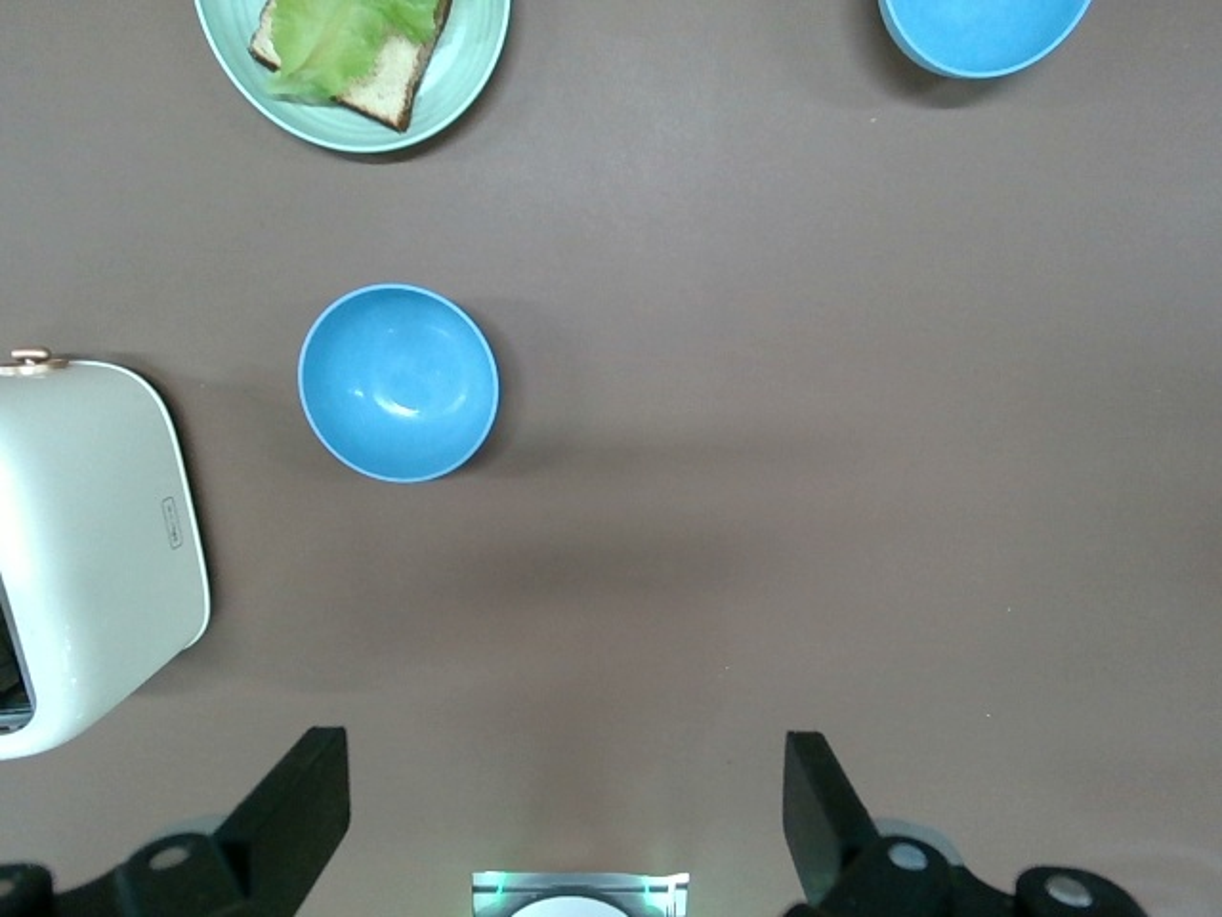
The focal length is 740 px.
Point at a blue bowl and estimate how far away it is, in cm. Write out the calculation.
Location: (396, 371)
Edge pixels: (298, 383), (497, 383)
Apparent size = 497 - 298 = 199 px
True size: about 13.3 cm
Distance = focal length * true size / apparent size = 740 * 13.3 / 199 = 49.5 cm
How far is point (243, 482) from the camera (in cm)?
56.9
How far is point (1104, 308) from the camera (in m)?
0.546
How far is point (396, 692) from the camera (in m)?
0.618
